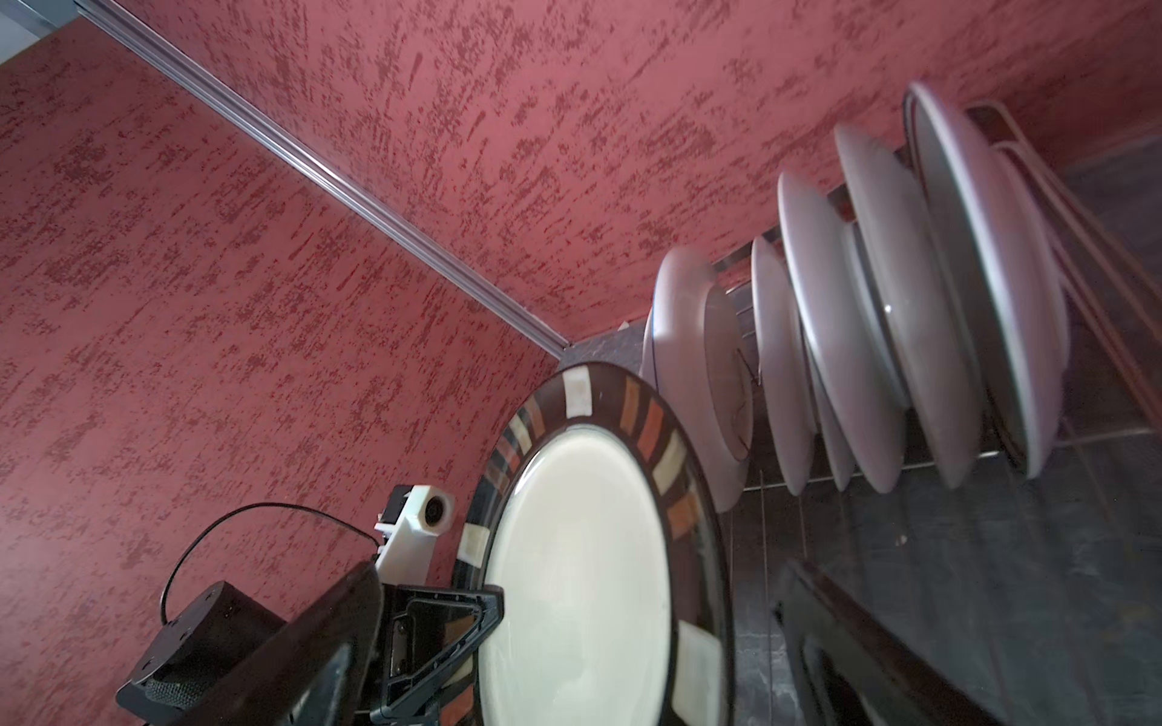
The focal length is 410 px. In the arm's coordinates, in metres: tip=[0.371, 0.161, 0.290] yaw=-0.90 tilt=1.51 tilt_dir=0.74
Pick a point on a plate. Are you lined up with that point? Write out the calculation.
Plate: at (585, 567)
Going straight down, the gripper lands at: (727, 666)
Gap right in the picture ≈ -0.071 m
Gap up in the picture ≈ 0.068 m
Picture right, in the arm's axes = (cos(yaw), sin(yaw)) = (cos(-0.90), sin(-0.90)) = (0.622, -0.783)
Picture up, in the arm's axes = (-sin(yaw), cos(yaw)) = (0.783, 0.622)
Move = gap right * picture right + gap up * picture up = -0.071 * (0.622, -0.783) + 0.068 * (0.783, 0.622) = (0.009, 0.098) m
New position = tip + move = (0.371, 0.161) + (0.009, 0.098) = (0.380, 0.259) m
Length of the move = sqrt(0.009^2 + 0.098^2) = 0.098 m
Lined up (within 0.02 m)? 0.098 >= 0.02, so no
